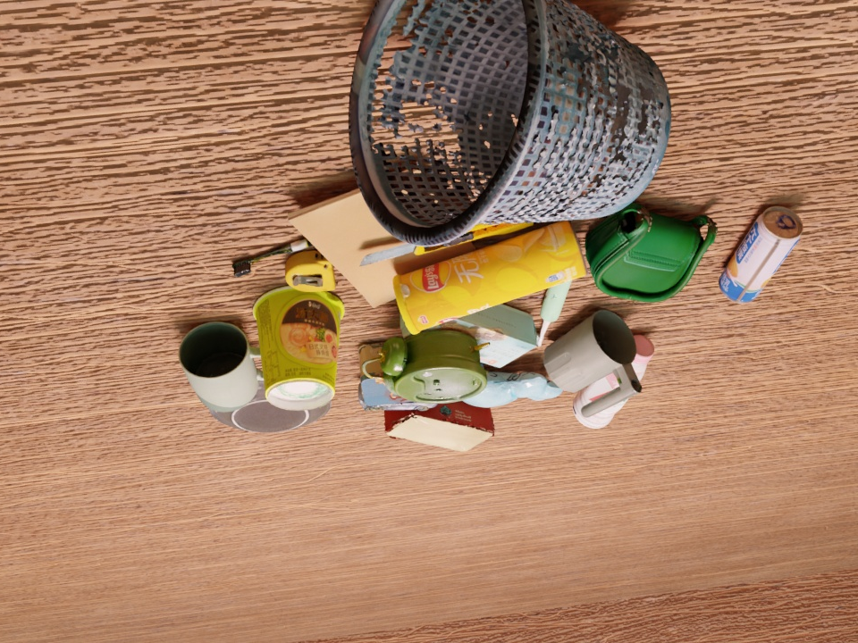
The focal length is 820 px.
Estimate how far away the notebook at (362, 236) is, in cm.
90.3
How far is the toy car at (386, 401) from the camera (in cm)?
118.9
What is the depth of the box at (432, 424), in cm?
127.6
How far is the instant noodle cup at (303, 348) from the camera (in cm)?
98.9
